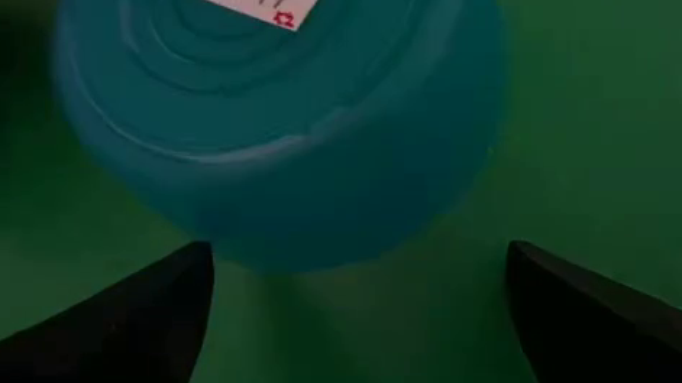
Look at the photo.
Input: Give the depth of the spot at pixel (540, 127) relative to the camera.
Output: Approx. 4.6 inches
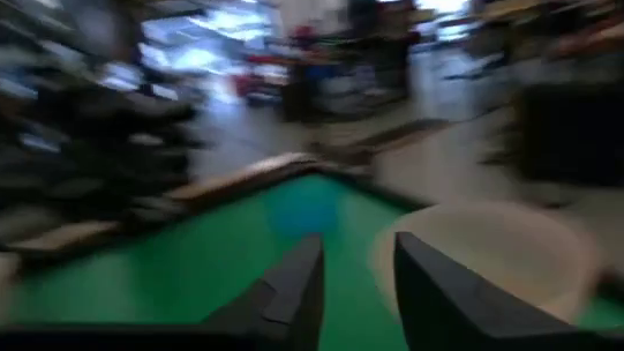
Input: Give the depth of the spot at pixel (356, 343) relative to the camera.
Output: Approx. 13.0 inches
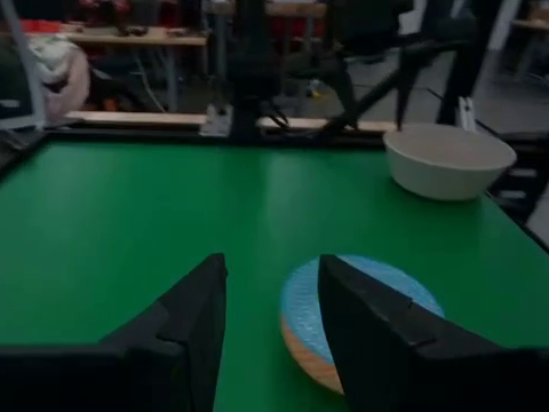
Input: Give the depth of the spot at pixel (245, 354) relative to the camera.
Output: Approx. 12.0 inches
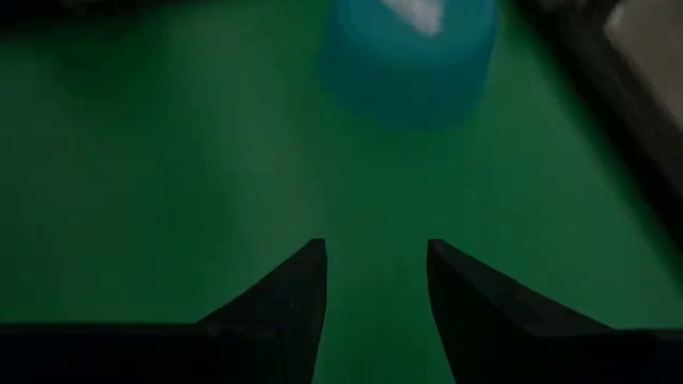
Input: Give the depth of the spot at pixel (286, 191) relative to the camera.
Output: Approx. 8.0 inches
